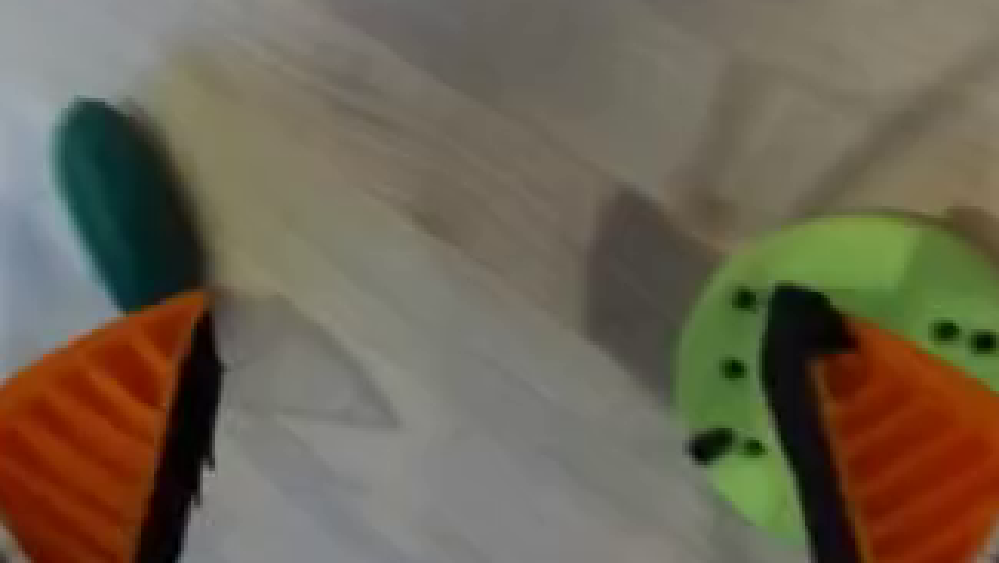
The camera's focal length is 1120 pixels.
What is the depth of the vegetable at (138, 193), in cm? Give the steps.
Real size ~ 3.8 cm
Endpoints: (72, 221), (177, 177)
Size in pixels = sqrt((177 - 72)**2 + (221 - 177)**2) = 114 px
Depth = focal length * real size / size in pixels = 1120 * 3.8 / 114 = 37.3 cm
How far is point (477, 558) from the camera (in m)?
0.36
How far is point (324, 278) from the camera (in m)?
0.38
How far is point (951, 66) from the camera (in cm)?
27.3
